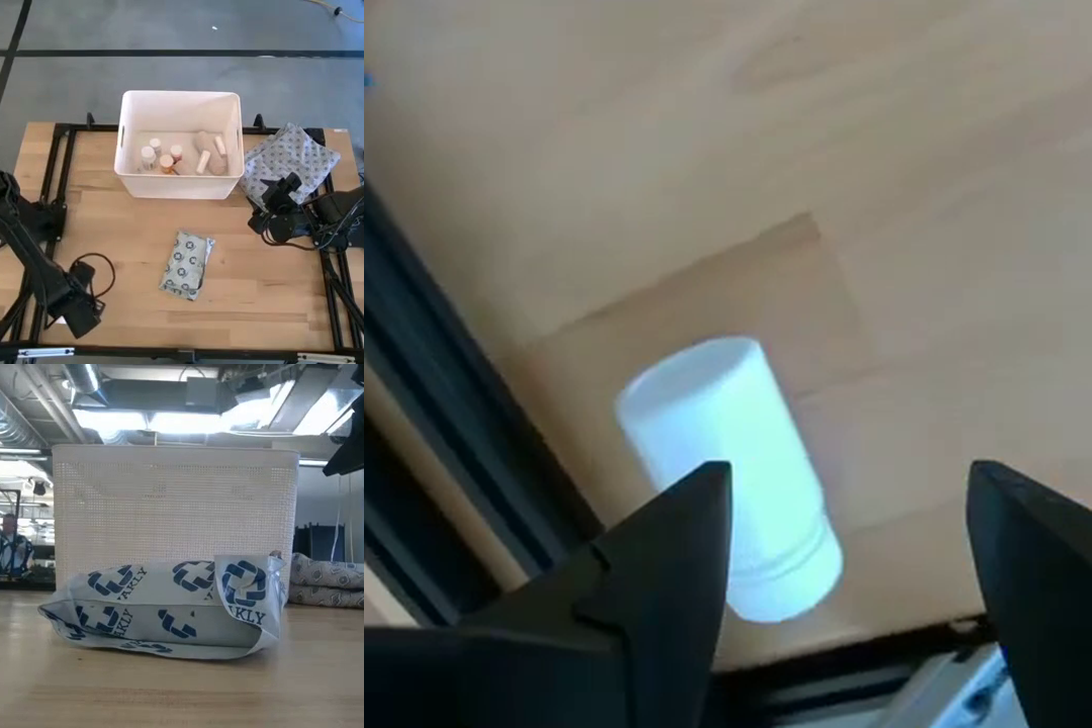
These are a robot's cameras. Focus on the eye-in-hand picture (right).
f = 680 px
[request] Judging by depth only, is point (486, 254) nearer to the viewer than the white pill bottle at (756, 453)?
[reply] No
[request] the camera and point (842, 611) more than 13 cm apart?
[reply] Yes
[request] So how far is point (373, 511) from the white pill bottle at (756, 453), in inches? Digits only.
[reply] 5.4
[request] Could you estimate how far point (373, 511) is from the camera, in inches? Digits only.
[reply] 8.8
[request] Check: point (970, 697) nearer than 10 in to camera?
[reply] Yes
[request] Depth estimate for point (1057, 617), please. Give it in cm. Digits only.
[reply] 7.3
